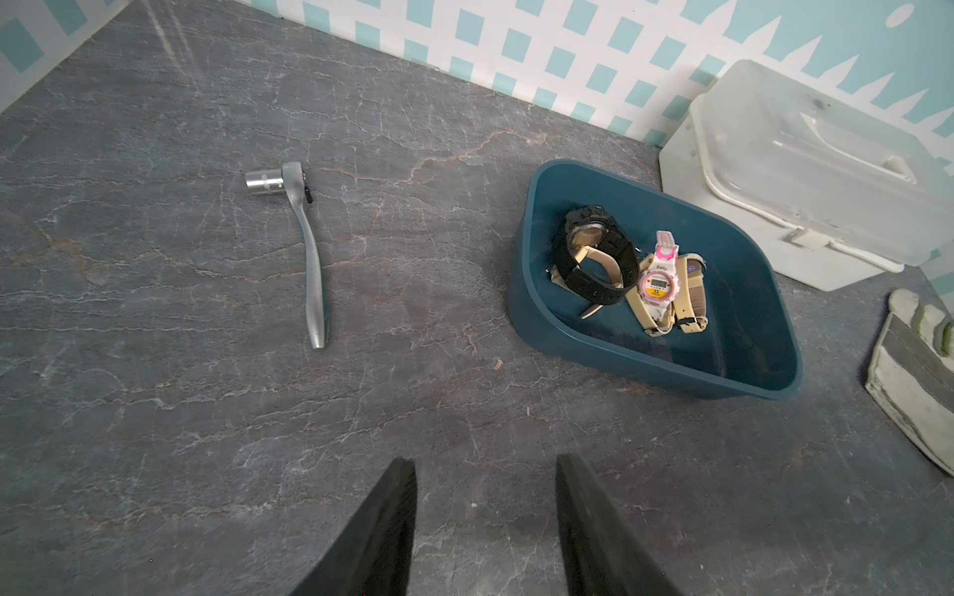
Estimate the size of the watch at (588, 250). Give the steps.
Physical size ≈ 7.9 cm
Edges: (565, 220), (624, 296)
Size in pixels = sqrt((624 - 565)^2 + (296 - 220)^2) = 96 px
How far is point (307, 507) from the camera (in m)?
0.194
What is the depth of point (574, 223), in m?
0.294
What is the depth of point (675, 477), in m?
0.265
